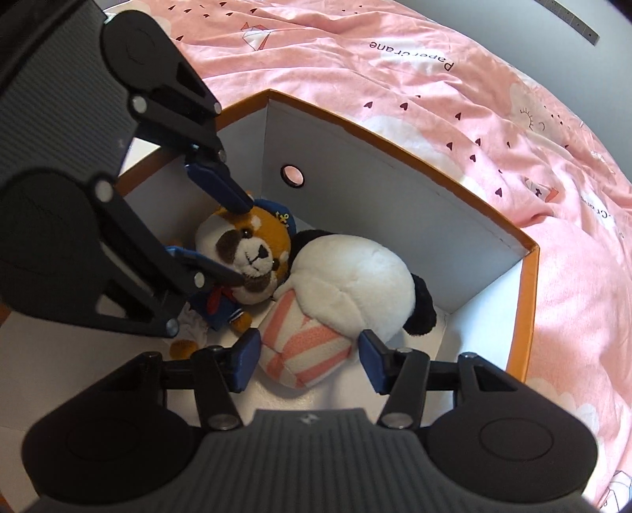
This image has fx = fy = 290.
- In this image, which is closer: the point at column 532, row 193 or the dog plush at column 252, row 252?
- The dog plush at column 252, row 252 is closer.
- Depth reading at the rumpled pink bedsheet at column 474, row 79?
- It's 426 millimeters away.
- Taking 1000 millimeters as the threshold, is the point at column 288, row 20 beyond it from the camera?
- no
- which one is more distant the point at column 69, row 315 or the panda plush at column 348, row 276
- Farther: the panda plush at column 348, row 276
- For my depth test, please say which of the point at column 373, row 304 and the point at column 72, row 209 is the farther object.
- It's the point at column 373, row 304.
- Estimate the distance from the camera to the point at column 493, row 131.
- Its depth is about 368 millimeters.
